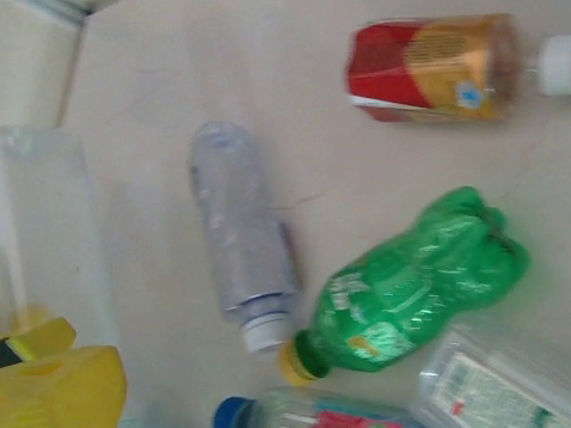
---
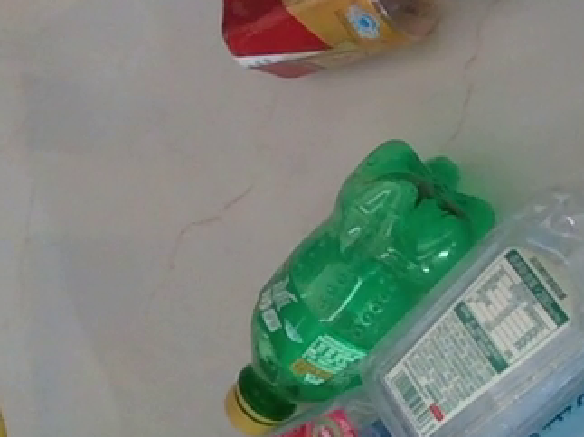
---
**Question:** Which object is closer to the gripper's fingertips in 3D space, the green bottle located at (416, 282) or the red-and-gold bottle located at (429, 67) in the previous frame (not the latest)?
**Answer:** green bottle

